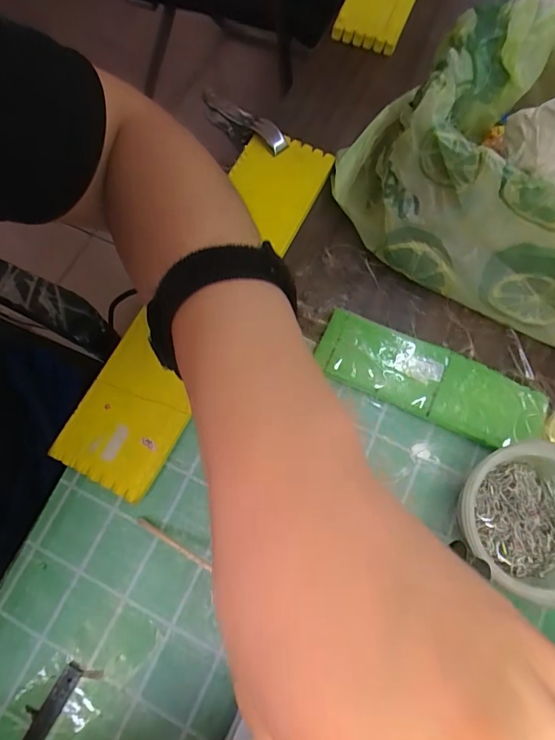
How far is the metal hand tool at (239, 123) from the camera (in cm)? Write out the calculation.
Edge pixels: (204, 103), (288, 144)
Physical size across the view ~ 9.2 cm
Size in pixels = sqrt((288 - 204)**2 + (144 - 103)**2) = 93 px
Focal length ~ 430 px
Depth = focal length * physical size / size in pixels = 430 * 9.2 / 93 = 42.5 cm
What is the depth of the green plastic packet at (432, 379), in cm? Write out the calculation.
Edge pixels: (322, 335), (544, 431)
Physical size across the view ~ 19.3 cm
Size in pixels = sqrt((544 - 322)**2 + (431 - 335)**2) = 242 px
Depth = focal length * physical size / size in pixels = 430 * 19.3 / 242 = 34.3 cm
